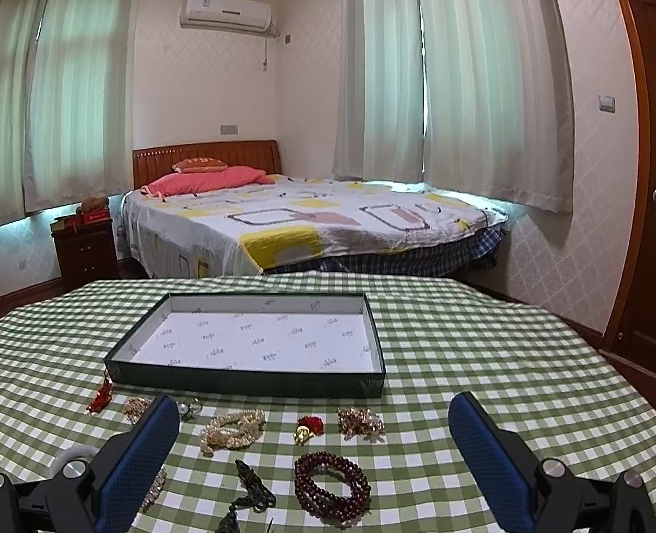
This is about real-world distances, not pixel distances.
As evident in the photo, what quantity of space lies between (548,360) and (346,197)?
1290 millimetres

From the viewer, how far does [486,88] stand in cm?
141.9

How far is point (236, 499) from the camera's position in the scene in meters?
0.21

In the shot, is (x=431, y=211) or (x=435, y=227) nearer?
(x=435, y=227)

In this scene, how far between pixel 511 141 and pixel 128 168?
2519 mm

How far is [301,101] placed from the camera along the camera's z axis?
2699 mm

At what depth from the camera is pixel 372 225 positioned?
1.06 m

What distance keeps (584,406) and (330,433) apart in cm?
31.5

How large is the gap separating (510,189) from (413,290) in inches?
47.74

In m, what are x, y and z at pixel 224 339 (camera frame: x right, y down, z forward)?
(-0.144, 0.100, 0.440)

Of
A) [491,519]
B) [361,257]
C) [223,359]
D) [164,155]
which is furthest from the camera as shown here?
[164,155]

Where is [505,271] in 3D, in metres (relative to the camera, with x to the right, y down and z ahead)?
(0.981, 0.003, 1.662)

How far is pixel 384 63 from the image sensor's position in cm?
187.4

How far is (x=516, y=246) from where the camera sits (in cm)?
159.0

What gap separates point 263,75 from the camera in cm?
280.9

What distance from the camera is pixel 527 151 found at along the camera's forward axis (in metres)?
1.37

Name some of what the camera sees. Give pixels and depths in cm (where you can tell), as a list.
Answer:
- dark red bead bracelet (332, 488)
- shallow dark green box (247, 384): 32.6 cm
- pearl bracelet (233, 431)

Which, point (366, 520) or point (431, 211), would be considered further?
point (431, 211)
